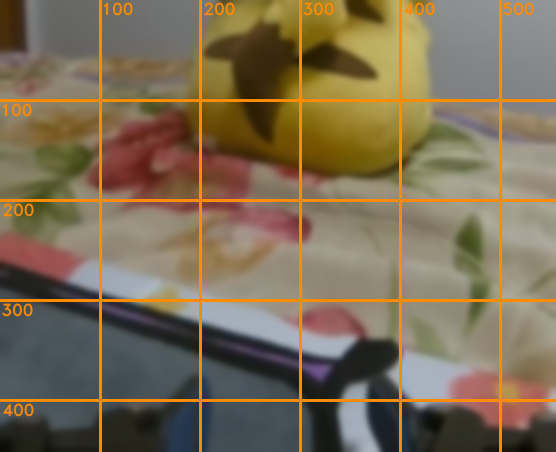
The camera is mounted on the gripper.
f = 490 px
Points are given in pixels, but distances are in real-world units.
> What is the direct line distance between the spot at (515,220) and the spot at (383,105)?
15.2 centimetres
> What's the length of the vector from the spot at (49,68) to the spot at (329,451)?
76.6 centimetres
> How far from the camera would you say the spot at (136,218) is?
35.5 centimetres
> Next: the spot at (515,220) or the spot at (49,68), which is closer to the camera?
the spot at (515,220)
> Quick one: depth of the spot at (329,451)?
16.0 centimetres
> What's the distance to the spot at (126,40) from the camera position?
153.6 centimetres
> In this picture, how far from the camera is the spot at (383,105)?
40.9 centimetres
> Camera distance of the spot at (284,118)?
39.9 centimetres
